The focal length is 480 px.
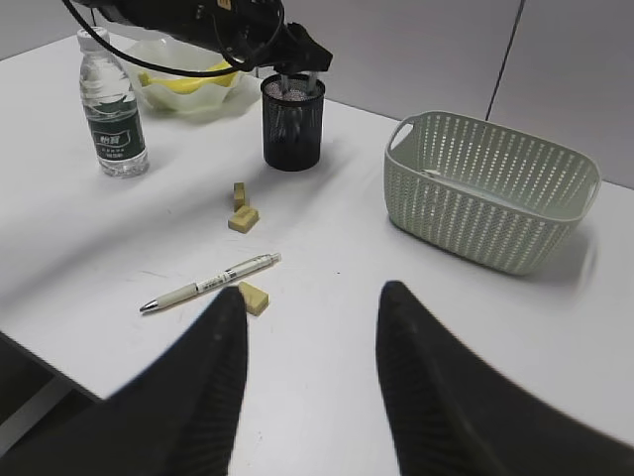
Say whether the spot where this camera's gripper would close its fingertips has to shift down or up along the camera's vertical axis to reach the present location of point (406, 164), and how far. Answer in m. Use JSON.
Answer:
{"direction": "up", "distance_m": 0.091}

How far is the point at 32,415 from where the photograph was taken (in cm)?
108.6

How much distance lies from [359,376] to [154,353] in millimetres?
176

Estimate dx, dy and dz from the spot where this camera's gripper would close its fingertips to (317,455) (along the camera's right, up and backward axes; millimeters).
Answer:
(0, -148, -238)

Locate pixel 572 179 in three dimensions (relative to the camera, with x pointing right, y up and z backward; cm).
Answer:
(28.0, 4.3, -54.2)

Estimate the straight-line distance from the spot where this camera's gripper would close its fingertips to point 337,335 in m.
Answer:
0.329

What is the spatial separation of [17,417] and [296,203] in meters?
0.928

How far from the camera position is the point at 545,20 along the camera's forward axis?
1.931 feet

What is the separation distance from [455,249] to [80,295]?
1.237 ft

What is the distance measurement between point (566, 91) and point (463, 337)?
0.370m

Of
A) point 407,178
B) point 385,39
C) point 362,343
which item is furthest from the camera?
point 385,39

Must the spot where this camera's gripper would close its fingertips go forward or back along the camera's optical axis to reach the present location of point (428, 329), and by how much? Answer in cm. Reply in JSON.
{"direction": "back", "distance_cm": 2.7}

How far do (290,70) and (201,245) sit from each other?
222 mm

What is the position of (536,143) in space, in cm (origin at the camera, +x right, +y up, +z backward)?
(24.6, 8.6, -55.5)

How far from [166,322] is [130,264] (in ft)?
0.297

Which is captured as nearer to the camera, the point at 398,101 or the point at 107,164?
the point at 107,164

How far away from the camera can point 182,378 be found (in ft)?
0.258

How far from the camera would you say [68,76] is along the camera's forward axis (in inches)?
32.13

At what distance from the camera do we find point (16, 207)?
0.557m

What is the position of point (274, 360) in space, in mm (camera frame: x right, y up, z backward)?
(-38, -121, -419)

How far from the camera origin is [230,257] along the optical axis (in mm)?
512

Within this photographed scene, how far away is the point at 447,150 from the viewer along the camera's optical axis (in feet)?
1.999

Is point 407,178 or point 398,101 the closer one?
point 407,178

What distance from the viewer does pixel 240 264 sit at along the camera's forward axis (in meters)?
0.498

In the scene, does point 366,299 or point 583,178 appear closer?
point 366,299

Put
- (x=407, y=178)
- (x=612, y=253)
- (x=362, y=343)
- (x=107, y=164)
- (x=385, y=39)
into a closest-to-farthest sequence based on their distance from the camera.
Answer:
1. (x=362, y=343)
2. (x=407, y=178)
3. (x=612, y=253)
4. (x=107, y=164)
5. (x=385, y=39)

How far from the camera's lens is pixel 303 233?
0.546m
